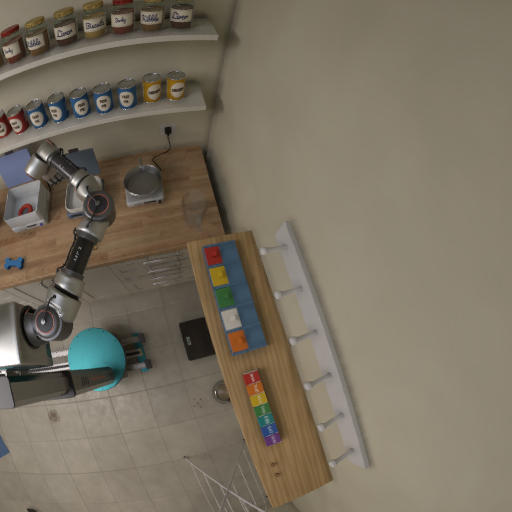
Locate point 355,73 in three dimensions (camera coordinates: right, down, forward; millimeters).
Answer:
(177, -324, 365)

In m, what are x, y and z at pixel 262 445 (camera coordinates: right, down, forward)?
(0.023, 0.658, 0.748)

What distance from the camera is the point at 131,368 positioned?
1642 millimetres

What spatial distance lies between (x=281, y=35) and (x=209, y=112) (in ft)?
2.548

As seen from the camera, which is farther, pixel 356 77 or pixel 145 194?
pixel 145 194

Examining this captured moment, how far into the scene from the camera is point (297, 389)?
0.853 meters

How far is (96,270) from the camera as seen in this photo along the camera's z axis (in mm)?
1201

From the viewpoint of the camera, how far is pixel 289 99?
579 mm

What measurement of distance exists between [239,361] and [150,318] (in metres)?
1.257

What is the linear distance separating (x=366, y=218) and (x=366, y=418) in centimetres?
48.7

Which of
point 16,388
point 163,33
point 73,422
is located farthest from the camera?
point 73,422

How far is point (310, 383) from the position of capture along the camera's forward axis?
1.949 feet

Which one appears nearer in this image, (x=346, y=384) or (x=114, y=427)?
(x=346, y=384)

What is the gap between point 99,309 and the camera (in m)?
1.762

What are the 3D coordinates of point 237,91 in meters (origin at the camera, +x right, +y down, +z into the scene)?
(-0.071, -0.632, 0.871)

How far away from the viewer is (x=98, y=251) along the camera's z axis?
1.060m

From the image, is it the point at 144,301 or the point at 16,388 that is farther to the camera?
the point at 144,301

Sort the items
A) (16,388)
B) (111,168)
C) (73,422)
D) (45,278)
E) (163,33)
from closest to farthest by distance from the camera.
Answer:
1. (16,388)
2. (163,33)
3. (45,278)
4. (111,168)
5. (73,422)

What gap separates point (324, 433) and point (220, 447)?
1288 mm

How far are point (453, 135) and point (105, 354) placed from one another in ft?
6.276

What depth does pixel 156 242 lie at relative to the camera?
1149 millimetres

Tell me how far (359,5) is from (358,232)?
0.438 metres

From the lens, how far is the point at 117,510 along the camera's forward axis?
1.158 meters
